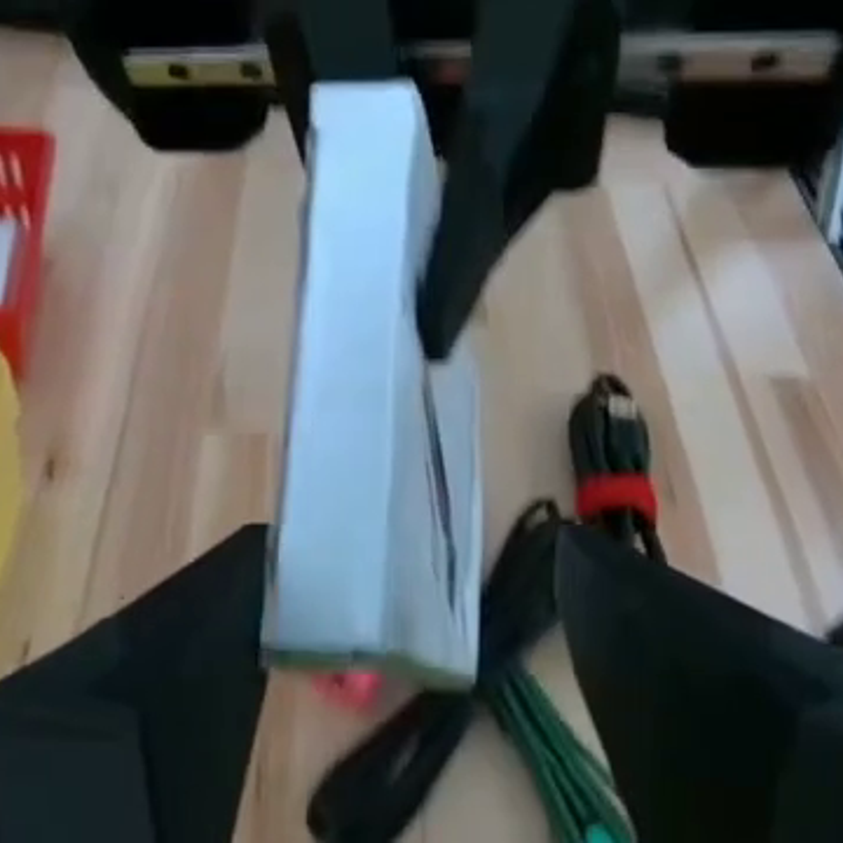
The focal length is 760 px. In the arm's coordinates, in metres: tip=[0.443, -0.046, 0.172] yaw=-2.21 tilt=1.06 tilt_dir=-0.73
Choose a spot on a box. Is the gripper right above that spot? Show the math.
Box: pixel (361, 422)
Going straight down, the gripper lands at: (301, 837)
Error right in the picture ≈ -0.012 m (measured in the arm's xy plane; from this camera angle, the point appears right of the landing spot)
Error up in the picture ≈ 0.008 m
Picture right, in the arm's axes = (cos(yaw), sin(yaw)) = (cos(-2.21), sin(-2.21)) = (-0.597, -0.803)
Picture up, in the arm's axes = (-sin(yaw), cos(yaw)) = (0.803, -0.597)
Move = error right × picture right + error up × picture up = -0.012 × (-0.597, -0.803) + 0.008 × (0.803, -0.597) = (0.014, 0.005) m
New position = tip + move = (0.443, -0.046) + (0.014, 0.005) = (0.457, -0.041) m
Length of the move = √(0.014² + 0.005²) = 0.015 m
Lined up (within 0.02 m)? 0.015 < 0.02, so yes
